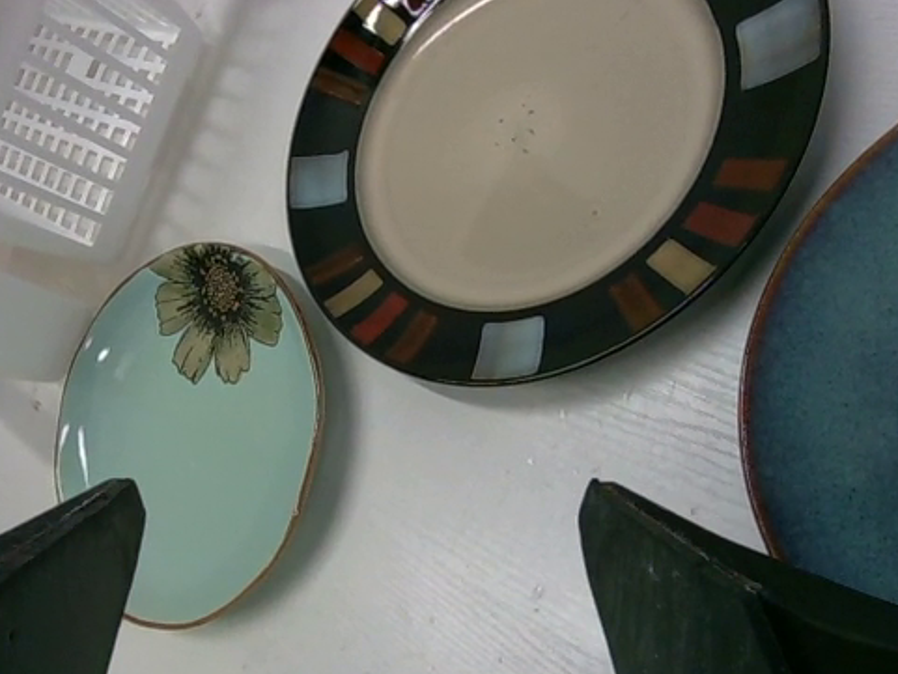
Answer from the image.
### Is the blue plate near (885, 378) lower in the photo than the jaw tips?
No.

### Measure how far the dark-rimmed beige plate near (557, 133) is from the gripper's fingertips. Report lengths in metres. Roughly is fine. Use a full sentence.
The separation between the fingertips and the dark-rimmed beige plate near (557, 133) measures 0.21 m.

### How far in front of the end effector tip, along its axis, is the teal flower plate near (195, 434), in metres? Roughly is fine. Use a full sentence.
The gripper's remaining advance to be level with the teal flower plate near (195, 434) is 0.16 m.

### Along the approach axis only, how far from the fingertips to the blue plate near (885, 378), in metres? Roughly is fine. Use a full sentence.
The forward distance from the fingertips along the gripper's pointing direction to the blue plate near (885, 378) is 0.06 m.

